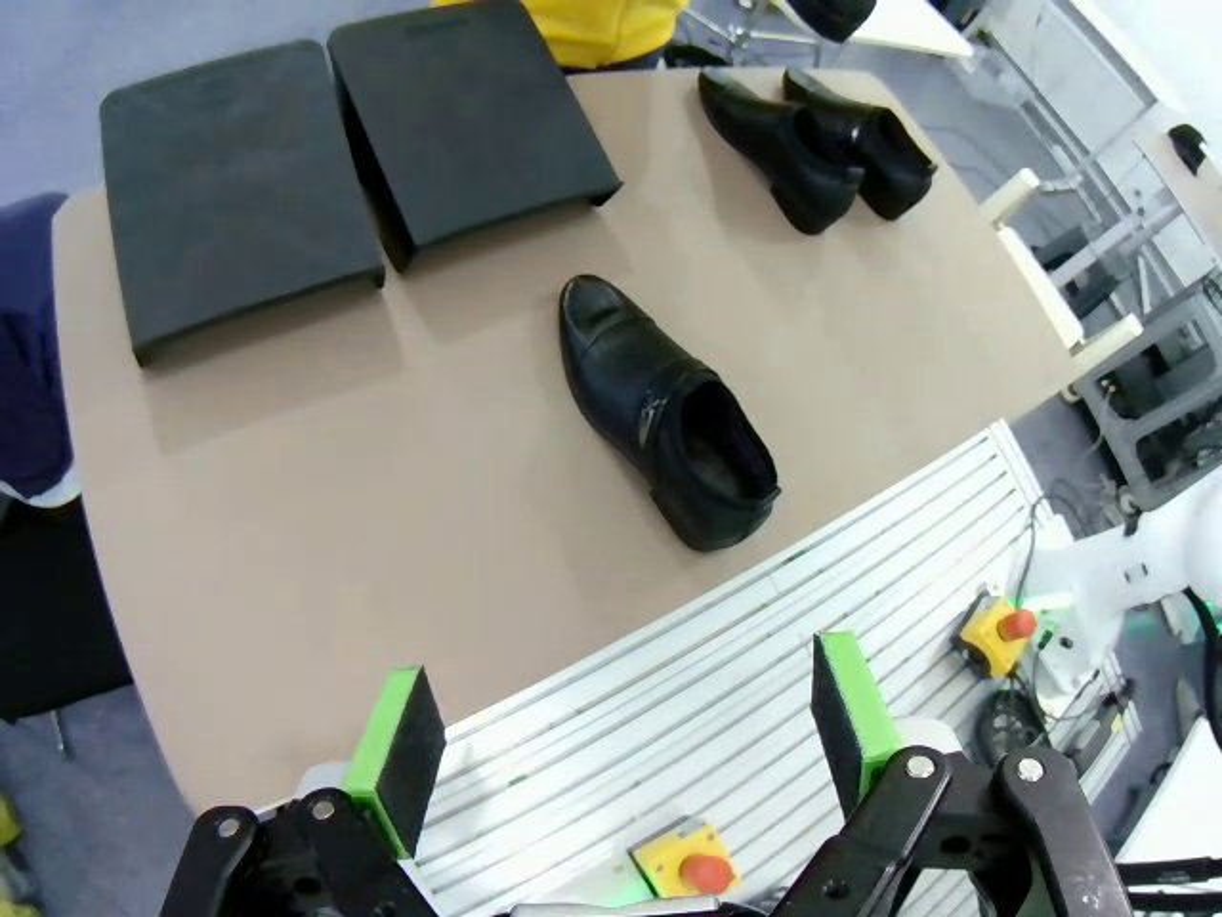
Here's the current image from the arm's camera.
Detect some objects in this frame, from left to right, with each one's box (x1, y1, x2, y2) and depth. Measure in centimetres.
black chair: [0, 195, 132, 753]; 74.8 cm
black leather shoe: [559, 275, 779, 552]; 55.9 cm
black leather shoe: [697, 69, 863, 235]; 71.1 cm
black leather shoe: [783, 69, 938, 220]; 78.2 cm

